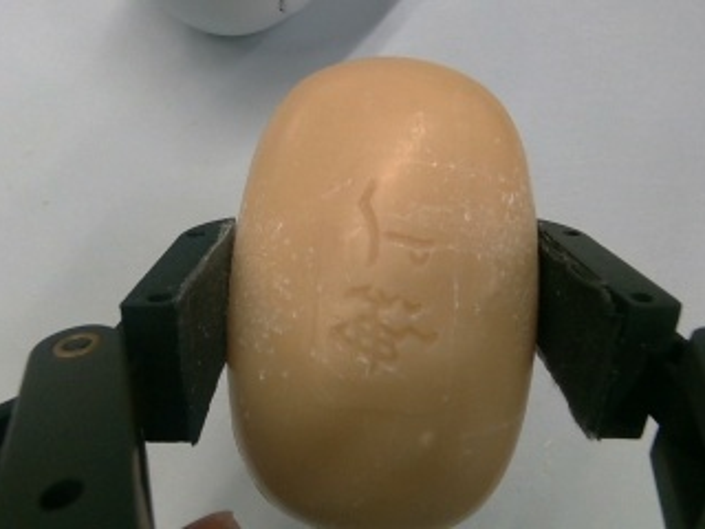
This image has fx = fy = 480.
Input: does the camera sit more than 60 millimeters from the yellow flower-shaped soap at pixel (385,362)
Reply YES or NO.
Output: Not visible.
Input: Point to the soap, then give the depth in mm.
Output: (386,292), 77 millimeters
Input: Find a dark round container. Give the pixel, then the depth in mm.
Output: Not in the image.
